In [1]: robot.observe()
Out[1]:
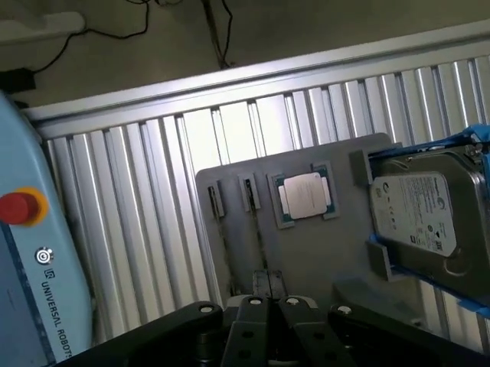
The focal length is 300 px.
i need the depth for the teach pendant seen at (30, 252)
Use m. 0.285 m
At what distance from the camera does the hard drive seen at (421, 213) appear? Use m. 0.224 m
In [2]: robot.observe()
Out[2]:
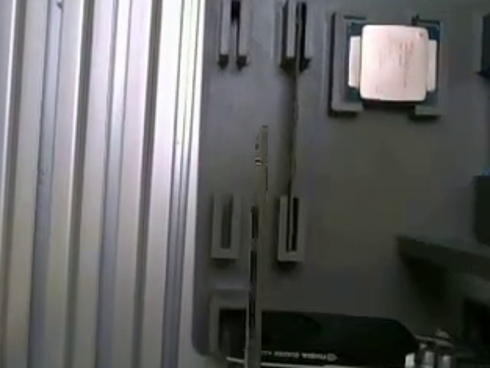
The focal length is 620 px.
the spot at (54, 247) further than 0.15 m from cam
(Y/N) Y
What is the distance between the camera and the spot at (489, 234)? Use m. 0.346 m
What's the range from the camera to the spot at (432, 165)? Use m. 0.364 m
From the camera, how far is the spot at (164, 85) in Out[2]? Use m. 0.364 m
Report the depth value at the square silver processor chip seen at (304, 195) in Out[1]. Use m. 0.301 m
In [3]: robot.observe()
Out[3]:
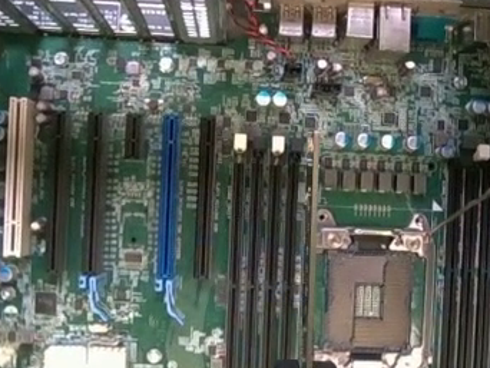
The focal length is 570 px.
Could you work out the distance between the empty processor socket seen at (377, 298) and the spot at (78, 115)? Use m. 0.200 m
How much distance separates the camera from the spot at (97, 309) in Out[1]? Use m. 0.324 m
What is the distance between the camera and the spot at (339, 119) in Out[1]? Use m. 0.322 m
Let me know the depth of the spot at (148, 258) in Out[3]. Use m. 0.320 m
